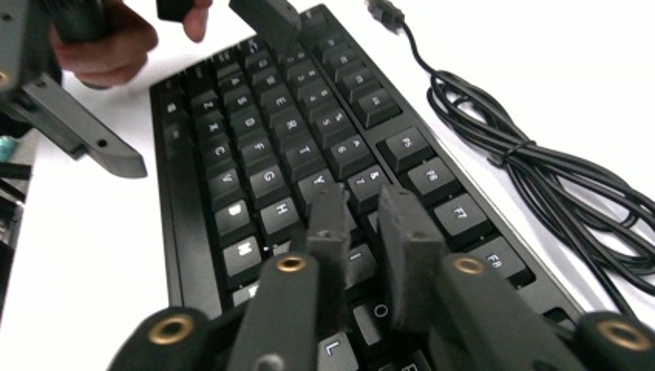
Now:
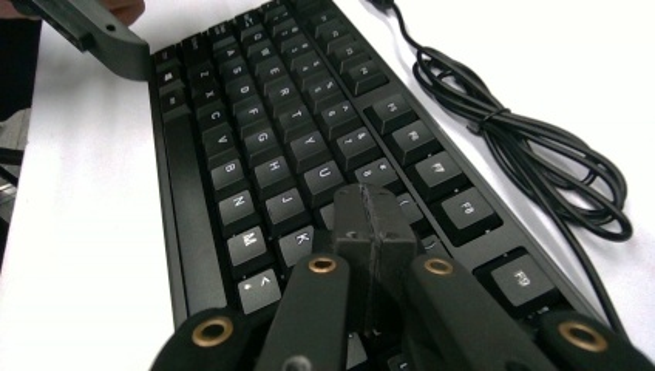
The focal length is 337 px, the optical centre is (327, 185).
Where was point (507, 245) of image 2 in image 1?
[542, 305]
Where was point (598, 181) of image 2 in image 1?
[641, 224]
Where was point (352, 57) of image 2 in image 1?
[363, 86]
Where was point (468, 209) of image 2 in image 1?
[496, 263]
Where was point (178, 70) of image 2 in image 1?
[181, 100]
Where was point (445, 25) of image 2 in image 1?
[460, 45]
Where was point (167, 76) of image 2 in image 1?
[170, 107]
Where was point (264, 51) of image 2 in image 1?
[270, 80]
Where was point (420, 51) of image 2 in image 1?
[434, 76]
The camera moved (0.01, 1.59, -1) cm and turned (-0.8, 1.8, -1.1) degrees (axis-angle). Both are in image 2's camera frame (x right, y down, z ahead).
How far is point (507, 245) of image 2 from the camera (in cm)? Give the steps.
Match in image 1: (542, 305)
Lens distortion: small
With the camera's turn undone = (542, 305) rotated by (0.8, -1.8, 1.1) degrees = (524, 301)
Disparity in y = 301 - 245 = 56 px
Pixels from centre = 301 - 185 = 116 px
Depth = (focal length × move down - pixels from centre × move ahead) / disparity = (337 × 1.59 - 116 × (-1)) / 56 = (535.83 - (-116)) / 56 = 651.83 / 56 = 11.6 cm
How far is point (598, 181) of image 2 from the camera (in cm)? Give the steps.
Match in image 1: (641, 224)
Lens distortion: small
With the camera's turn undone = (641, 224) rotated by (0.8, -1.8, 1.1) degrees = (621, 224)
Disparity in y = 224 - 181 = 43 px
Pixels from centre = 224 - 185 = 39 px
Depth = (focal length × move down - pixels from centre × move ahead) / disparity = (337 × 1.59 - 39 × (-1)) / 43 = (535.83 - (-39)) / 43 = 574.83 / 43 = 13.4 cm
